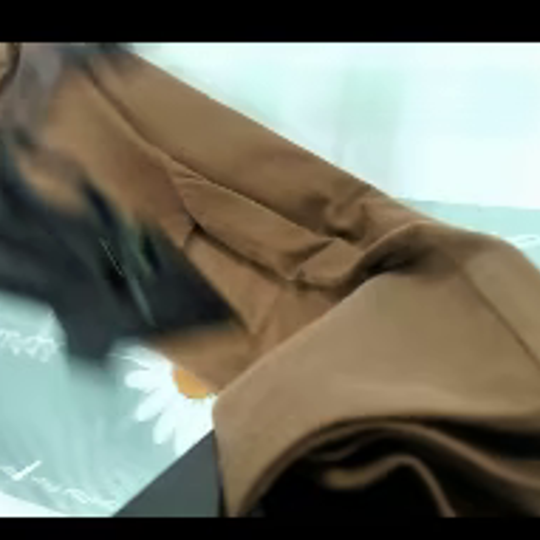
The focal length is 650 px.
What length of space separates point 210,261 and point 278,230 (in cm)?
5.3

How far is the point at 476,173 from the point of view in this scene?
0.381 m

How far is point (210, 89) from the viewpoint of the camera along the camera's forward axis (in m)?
0.446

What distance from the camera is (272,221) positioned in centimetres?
42.5

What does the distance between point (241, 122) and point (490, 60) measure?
15.3cm

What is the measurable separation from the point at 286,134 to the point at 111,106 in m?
0.137

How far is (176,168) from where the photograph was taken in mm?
449

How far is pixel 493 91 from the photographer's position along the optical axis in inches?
14.96

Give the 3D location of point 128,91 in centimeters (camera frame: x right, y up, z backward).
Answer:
(-10.1, 12.7, -46.8)

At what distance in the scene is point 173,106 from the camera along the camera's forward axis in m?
0.456

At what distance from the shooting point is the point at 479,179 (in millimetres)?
381

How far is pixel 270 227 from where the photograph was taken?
1.393ft

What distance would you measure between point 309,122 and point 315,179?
3.6 cm

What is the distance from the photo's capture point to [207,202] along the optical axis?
439 millimetres

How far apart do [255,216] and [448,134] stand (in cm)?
12.7

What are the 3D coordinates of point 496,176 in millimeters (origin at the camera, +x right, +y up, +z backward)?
(127, 52, -377)

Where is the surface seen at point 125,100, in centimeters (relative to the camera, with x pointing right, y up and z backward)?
(-10.3, 12.1, -46.8)

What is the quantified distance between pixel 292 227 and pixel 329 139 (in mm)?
59
